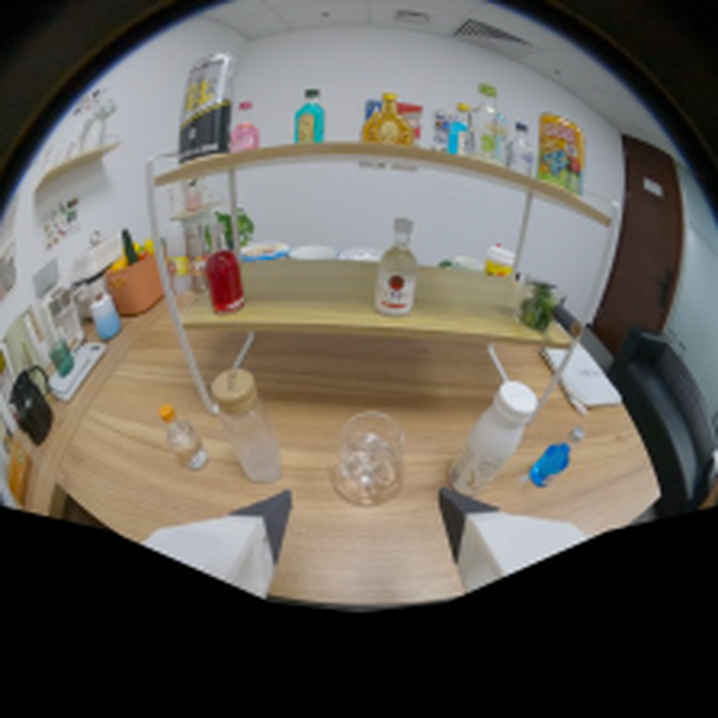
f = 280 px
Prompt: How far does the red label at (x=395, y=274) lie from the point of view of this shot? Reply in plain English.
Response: It's roughly 0.254 metres from the lens.

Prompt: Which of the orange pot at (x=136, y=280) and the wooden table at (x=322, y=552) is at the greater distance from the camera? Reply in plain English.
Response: The orange pot, I'd say.

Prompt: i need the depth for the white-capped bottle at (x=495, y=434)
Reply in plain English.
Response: Looks like 0.224 metres.

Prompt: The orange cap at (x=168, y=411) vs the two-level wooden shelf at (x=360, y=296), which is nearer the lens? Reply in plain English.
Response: Looks like the orange cap.

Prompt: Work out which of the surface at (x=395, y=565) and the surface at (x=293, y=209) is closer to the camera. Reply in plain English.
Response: The surface at (x=395, y=565) is closer.

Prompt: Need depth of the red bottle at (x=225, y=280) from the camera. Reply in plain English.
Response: It's roughly 0.258 metres from the lens.

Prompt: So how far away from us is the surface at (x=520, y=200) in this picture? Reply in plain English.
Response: Its depth is about 1.635 metres.

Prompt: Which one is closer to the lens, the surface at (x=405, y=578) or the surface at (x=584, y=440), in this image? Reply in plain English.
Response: Closer: the surface at (x=405, y=578)

